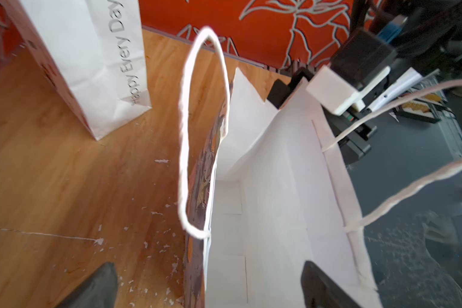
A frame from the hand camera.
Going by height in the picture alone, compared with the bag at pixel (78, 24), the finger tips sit lower.
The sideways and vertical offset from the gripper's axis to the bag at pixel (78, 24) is 168 mm left and 114 mm up.
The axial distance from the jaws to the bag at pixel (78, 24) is 247 mm.
